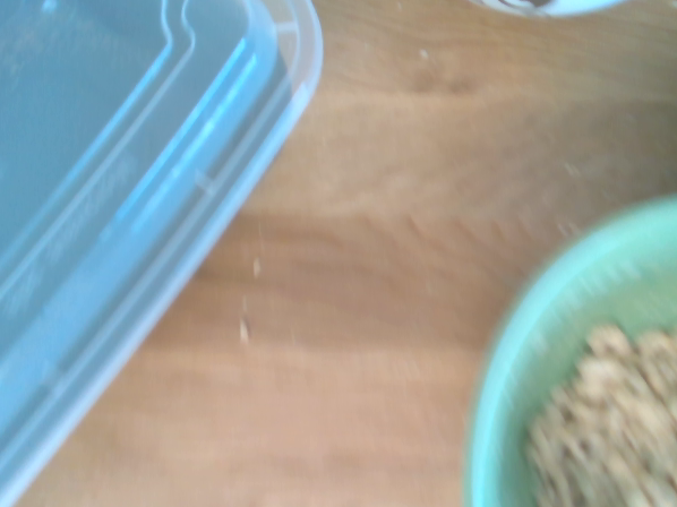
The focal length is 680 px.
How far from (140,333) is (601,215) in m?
0.176

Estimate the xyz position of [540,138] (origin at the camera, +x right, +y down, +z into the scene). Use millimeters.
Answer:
(80, -45, 271)

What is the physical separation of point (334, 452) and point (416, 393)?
35mm

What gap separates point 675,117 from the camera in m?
0.277

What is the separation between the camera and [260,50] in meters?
0.209

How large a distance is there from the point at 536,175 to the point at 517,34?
0.061m

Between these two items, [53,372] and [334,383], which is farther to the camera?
[334,383]

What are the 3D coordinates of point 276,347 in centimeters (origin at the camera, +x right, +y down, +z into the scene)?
(-2.2, 3.4, 24.6)

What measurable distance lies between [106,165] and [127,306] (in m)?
0.040

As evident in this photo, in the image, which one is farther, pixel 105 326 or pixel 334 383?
pixel 334 383

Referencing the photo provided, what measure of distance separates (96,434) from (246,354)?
56 millimetres

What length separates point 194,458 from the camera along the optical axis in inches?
9.28

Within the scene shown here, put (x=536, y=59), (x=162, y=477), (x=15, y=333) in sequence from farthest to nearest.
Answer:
(x=536, y=59) → (x=162, y=477) → (x=15, y=333)

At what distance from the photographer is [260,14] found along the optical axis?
21.1 centimetres

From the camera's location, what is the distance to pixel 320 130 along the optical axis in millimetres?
265

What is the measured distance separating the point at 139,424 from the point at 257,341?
4.8cm

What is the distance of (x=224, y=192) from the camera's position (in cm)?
20.3

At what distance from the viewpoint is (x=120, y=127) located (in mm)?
195

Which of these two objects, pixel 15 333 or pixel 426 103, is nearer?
pixel 15 333

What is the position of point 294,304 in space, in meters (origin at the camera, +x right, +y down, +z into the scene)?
(-0.016, 0.019, 0.250)

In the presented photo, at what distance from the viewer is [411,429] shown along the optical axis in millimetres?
243

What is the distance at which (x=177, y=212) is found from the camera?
19.8cm

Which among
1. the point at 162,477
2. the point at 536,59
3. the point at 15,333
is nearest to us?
the point at 15,333
